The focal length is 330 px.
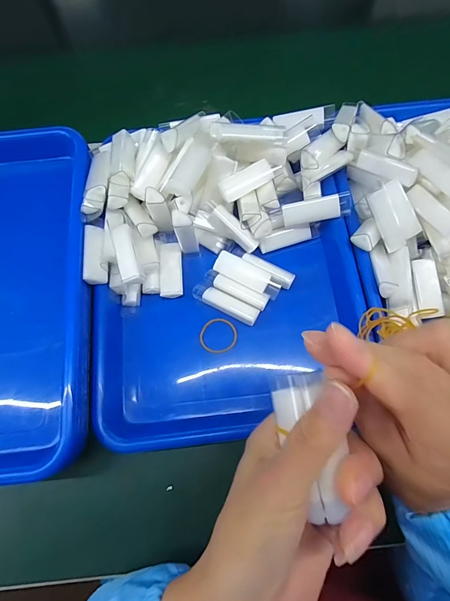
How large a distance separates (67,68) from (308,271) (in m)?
1.166

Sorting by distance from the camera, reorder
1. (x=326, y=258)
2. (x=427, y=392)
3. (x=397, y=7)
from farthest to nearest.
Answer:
(x=397, y=7), (x=326, y=258), (x=427, y=392)

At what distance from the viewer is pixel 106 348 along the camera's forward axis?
0.305 meters

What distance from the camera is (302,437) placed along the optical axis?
6.36 inches

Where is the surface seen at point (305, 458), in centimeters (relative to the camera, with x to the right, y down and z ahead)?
(3.9, 7.5, 15.9)

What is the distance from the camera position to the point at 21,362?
0.492 m

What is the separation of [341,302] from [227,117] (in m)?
0.228

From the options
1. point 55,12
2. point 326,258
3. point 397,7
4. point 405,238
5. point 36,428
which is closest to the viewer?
point 36,428

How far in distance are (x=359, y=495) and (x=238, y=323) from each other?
18.5 cm

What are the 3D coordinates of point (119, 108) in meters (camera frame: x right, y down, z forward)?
(-0.368, -0.673, 1.163)

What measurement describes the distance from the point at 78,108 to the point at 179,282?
43.45 inches

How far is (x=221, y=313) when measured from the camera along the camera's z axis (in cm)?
32.5

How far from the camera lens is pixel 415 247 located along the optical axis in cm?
32.5

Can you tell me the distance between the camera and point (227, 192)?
0.319 m

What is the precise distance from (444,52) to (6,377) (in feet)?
3.414

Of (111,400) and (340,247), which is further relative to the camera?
(340,247)

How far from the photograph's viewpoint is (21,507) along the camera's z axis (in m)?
0.501

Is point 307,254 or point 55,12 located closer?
point 307,254

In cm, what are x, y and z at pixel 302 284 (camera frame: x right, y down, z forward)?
(7.9, -1.7, 33.8)

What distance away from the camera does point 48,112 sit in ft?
3.467

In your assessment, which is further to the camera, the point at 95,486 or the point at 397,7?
the point at 397,7

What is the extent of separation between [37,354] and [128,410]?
0.965ft

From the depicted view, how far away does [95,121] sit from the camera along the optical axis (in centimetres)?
116.7
